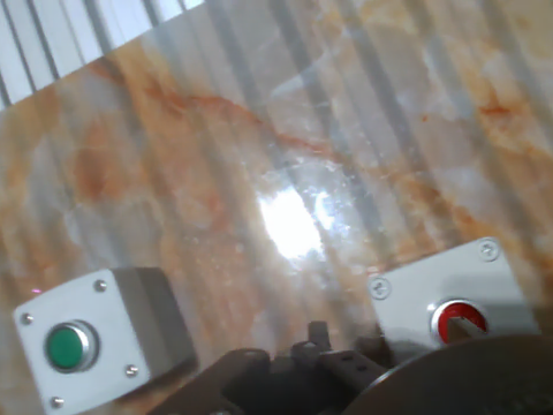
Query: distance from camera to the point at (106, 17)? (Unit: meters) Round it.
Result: 0.42 meters
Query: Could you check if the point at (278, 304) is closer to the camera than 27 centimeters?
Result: no
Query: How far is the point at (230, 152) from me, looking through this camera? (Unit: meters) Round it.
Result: 0.39 meters
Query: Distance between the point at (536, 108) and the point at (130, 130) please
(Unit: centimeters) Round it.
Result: 29 centimeters
